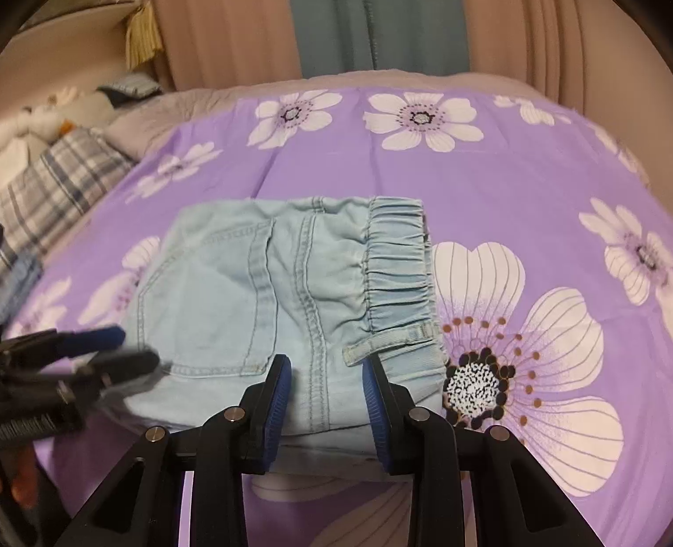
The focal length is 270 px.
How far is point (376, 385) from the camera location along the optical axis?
9.3cm

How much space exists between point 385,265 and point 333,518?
0.124 metres

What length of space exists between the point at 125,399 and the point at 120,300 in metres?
0.168

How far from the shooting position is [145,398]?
0.110 metres

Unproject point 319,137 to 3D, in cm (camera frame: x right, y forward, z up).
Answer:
(-3.0, 45.9, 25.1)

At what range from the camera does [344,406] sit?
0.105 meters

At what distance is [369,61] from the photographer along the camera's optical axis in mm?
999

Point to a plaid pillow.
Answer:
[61, 184]

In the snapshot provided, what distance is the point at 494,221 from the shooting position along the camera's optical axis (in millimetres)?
234

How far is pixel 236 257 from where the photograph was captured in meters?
0.172

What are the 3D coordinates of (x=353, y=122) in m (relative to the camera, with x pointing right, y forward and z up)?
(0.034, 0.463, 0.290)

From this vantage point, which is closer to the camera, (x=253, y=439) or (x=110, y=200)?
(x=253, y=439)

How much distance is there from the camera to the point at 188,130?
2.049 ft

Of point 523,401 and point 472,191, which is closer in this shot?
point 523,401

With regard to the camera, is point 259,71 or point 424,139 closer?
point 424,139

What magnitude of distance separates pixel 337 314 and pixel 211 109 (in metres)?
1.212

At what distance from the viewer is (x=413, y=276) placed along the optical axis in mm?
128

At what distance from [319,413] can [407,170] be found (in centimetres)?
31.6
